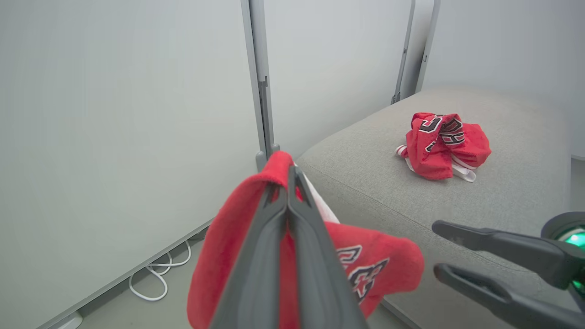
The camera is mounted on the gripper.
Estimate how far from the lens pixel (525, 196) is. Measure in mm. Return JSON.
Answer: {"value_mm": 402}
Is pixel (460, 71) at a shallower depth than pixel (232, 13)? Return JSON.
Answer: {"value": false}
Is pixel (332, 57) located more distant from the camera compared to pixel (422, 38)? Return JSON.
Answer: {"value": false}
Say the depth of pixel (419, 30). Measure in mm. Return JSON.
Answer: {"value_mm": 1292}
is pixel (219, 155) closer than 2000 mm to the camera
Return JSON.
Answer: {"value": true}
